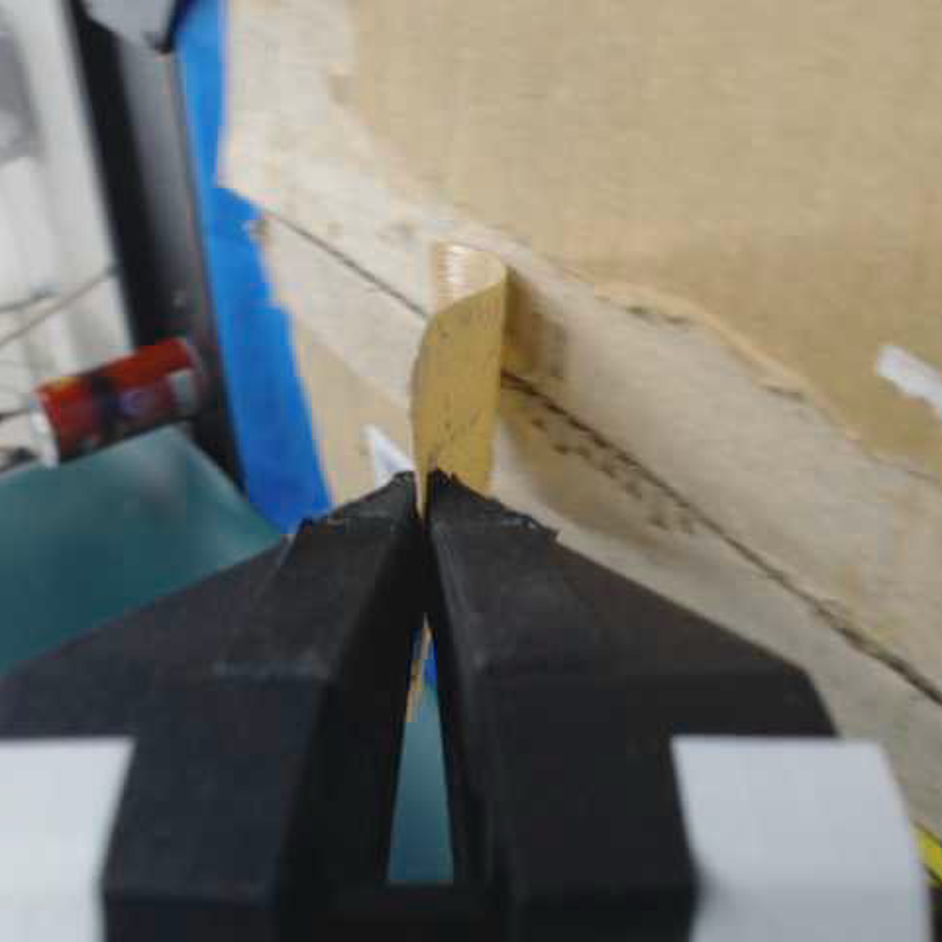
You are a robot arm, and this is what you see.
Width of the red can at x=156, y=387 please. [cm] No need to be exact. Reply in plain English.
The real width of the red can at x=156, y=387 is roughly 5 cm.
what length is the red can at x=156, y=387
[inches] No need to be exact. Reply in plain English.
The object referred to as the red can at x=156, y=387 is roughly 4 in long.
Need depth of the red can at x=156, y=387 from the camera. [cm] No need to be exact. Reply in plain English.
The estimated depth of the red can at x=156, y=387 from the camera is 81 cm.
